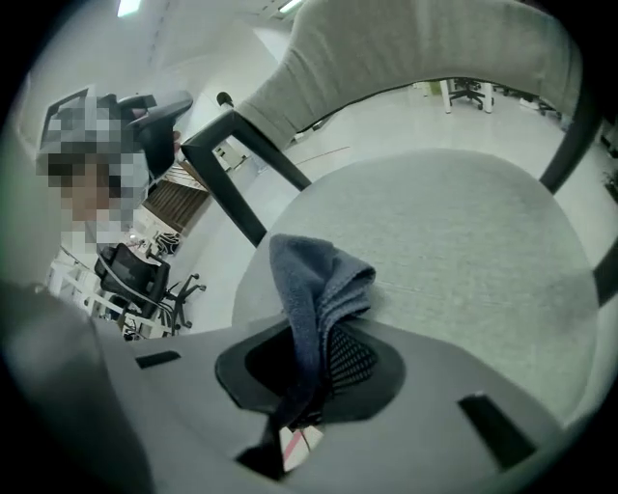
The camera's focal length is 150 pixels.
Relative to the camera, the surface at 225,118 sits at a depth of 16.1 cm.
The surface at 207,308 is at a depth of 101.0 cm.
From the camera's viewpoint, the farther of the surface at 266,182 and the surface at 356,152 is the surface at 266,182.
